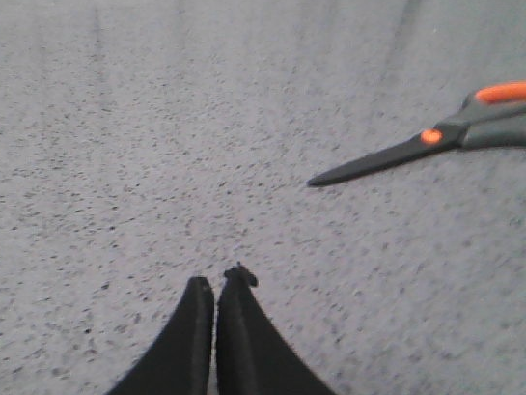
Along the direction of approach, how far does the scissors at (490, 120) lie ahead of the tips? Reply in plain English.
In the gripper's forward direction, the gap from the tips to the scissors at (490, 120) measures 17.0 cm.

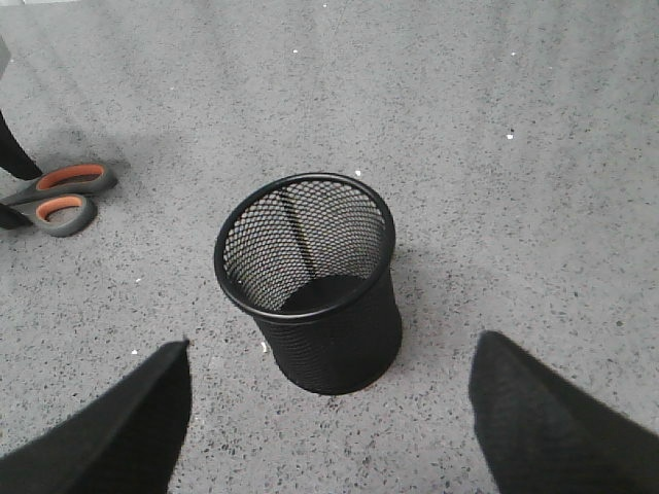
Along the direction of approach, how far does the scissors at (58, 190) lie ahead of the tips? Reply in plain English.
In the gripper's forward direction, the gap from the tips to the scissors at (58, 190) measures 32.1 cm.

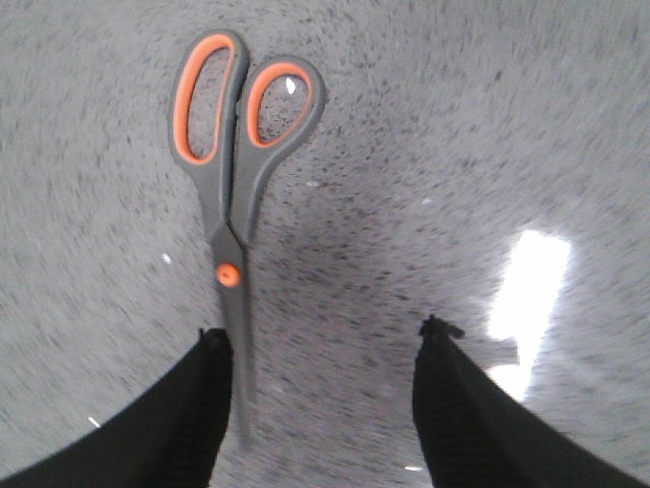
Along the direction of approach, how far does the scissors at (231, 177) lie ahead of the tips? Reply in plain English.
In the gripper's forward direction, the gap from the tips to the scissors at (231, 177) measures 14.4 cm.

